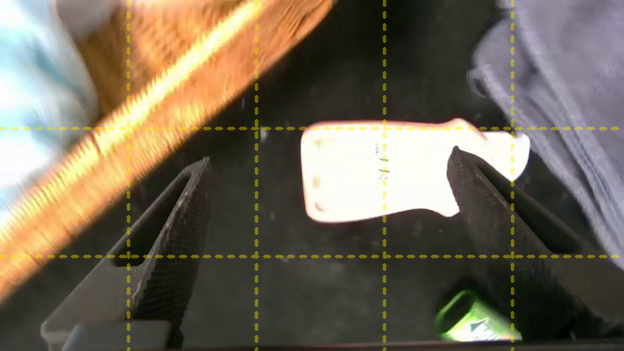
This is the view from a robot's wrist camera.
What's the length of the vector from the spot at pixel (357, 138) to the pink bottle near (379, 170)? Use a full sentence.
The vector from the spot at pixel (357, 138) to the pink bottle near (379, 170) has a length of 0.020 m.
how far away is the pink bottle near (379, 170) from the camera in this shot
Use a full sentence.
The z-distance from the camera to the pink bottle near (379, 170) is 0.159 m.
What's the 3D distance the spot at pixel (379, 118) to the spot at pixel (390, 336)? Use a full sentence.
A straight line from the spot at pixel (379, 118) to the spot at pixel (390, 336) would be 0.136 m long.
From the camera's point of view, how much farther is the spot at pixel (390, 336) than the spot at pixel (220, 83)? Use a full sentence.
Along the optical axis, the spot at pixel (390, 336) is offset behind the spot at pixel (220, 83) by 0.032 m.
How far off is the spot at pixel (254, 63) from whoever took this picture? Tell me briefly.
The spot at pixel (254, 63) sits 0.172 m from the camera.
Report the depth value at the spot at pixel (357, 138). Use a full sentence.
Along the camera's viewing axis, the spot at pixel (357, 138) is 0.159 m out.
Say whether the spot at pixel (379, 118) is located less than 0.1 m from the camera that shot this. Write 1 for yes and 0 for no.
0
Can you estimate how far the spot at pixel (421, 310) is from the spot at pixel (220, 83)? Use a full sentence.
Measured in 3D, the distance from the spot at pixel (220, 83) to the spot at pixel (421, 310) is 0.178 m.
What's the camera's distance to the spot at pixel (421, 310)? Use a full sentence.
The spot at pixel (421, 310) lies at roughly 0.194 m from the camera.
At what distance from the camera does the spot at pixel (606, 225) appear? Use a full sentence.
The picture puts the spot at pixel (606, 225) at a depth of 0.160 m.
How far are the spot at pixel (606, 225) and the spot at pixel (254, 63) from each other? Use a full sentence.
The vector from the spot at pixel (606, 225) to the spot at pixel (254, 63) has a length of 0.202 m.
